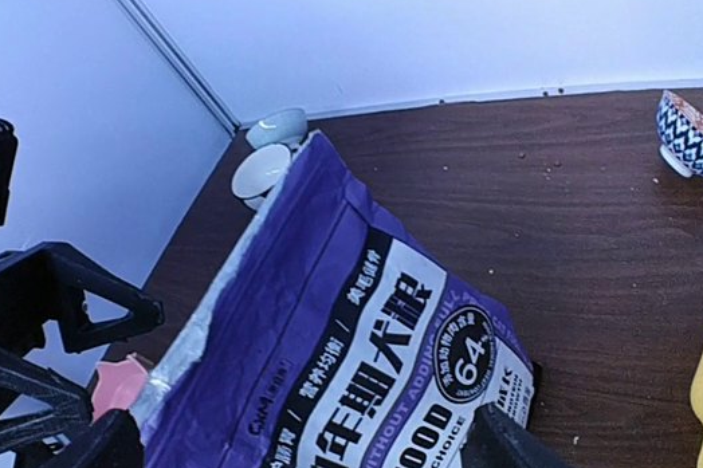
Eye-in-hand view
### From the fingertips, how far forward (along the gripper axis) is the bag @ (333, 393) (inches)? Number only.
3.8

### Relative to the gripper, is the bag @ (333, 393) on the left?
nope

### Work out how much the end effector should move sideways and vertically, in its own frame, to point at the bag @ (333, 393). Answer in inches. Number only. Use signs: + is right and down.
[0.7, 3.8]

